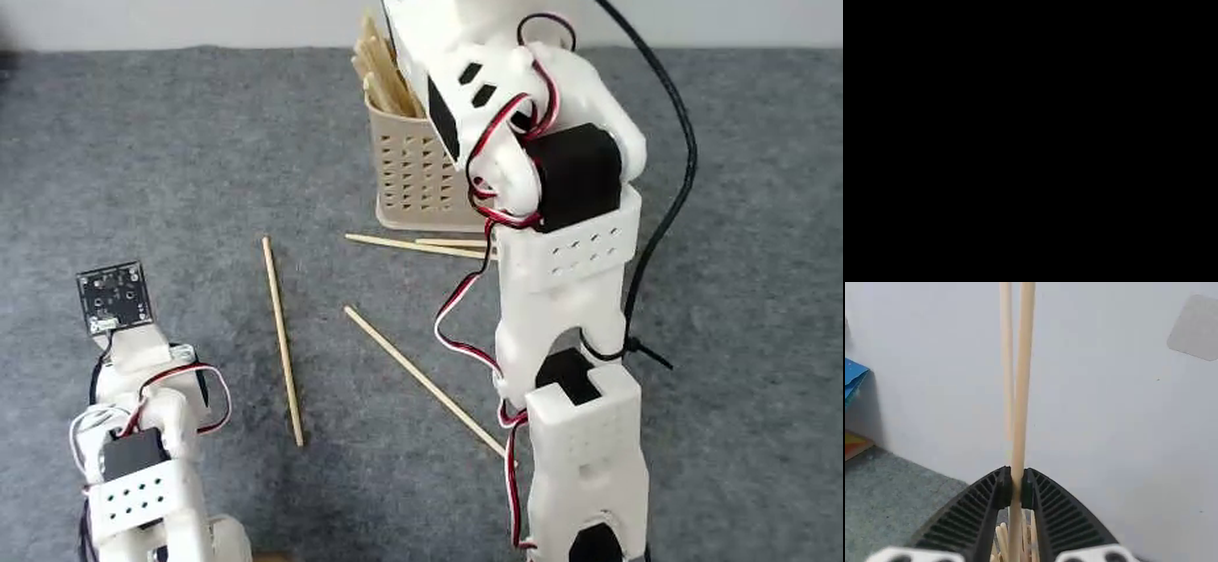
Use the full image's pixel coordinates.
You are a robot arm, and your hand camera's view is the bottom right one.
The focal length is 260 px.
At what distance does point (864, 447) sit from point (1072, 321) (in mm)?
500

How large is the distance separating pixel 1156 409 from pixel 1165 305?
0.388ft

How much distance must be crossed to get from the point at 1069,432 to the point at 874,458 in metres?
0.406

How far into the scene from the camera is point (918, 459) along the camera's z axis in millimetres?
554

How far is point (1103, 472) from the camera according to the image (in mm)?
396

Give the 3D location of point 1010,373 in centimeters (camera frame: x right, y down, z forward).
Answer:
(-3.8, -7.0, 37.9)

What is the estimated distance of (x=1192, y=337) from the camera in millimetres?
280

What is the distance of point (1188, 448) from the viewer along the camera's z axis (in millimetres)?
334

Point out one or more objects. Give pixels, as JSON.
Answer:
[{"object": "held chopstick", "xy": [1021, 369]}]

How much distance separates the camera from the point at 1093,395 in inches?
13.64

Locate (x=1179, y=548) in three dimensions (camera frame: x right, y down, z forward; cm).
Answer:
(22.5, 20.0, 41.6)

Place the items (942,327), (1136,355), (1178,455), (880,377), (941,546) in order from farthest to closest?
(880,377), (942,327), (1178,455), (1136,355), (941,546)

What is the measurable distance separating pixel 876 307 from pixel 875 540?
0.362 m

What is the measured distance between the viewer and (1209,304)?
0.861 feet

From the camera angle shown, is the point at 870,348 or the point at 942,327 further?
the point at 870,348

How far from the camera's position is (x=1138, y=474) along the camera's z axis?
37.7cm

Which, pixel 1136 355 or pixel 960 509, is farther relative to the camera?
pixel 1136 355

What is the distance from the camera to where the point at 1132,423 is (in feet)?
1.134
